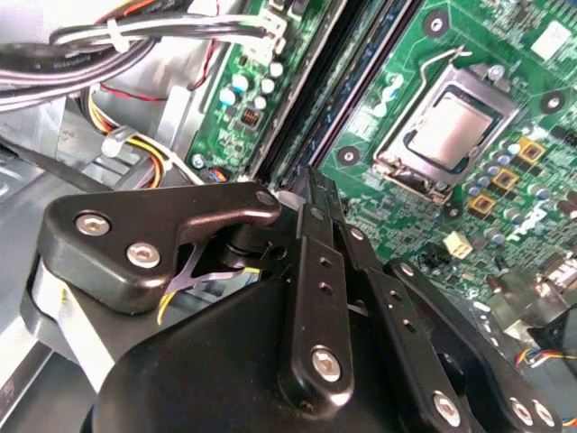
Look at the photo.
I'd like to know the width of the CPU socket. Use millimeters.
I'd estimate 67mm.
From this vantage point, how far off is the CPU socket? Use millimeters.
Looks like 188mm.
